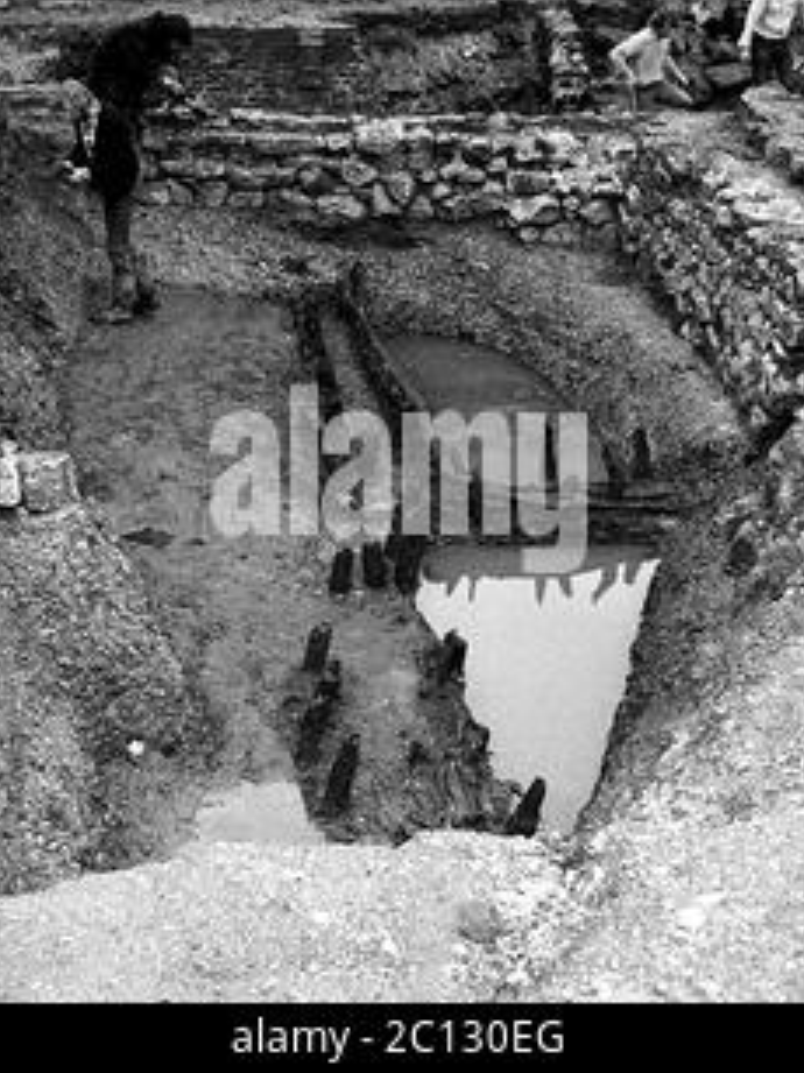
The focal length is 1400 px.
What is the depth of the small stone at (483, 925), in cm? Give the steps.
Edge pixels: (455, 923), (505, 923)
Actual size ≈ 15.6 cm
Size in pixels = 505 − 455 = 50 px
Depth = focal length × actual size ÷ size in pixels = 1400 × 15.6 ÷ 50 = 436.8 cm
